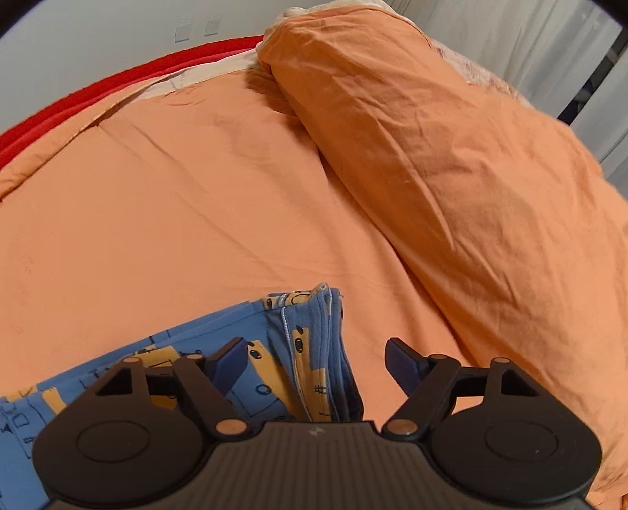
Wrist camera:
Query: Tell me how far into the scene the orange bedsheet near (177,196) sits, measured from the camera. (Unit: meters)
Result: 0.235 m, roughly.
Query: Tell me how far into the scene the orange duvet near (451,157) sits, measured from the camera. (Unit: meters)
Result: 0.196 m, roughly.
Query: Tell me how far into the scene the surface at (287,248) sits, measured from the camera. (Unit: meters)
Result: 0.245 m, roughly.
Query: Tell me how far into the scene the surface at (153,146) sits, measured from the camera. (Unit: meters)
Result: 0.251 m, roughly.
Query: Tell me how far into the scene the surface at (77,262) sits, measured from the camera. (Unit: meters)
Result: 0.176 m, roughly.
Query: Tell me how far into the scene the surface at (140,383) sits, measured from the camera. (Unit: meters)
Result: 0.070 m, roughly.
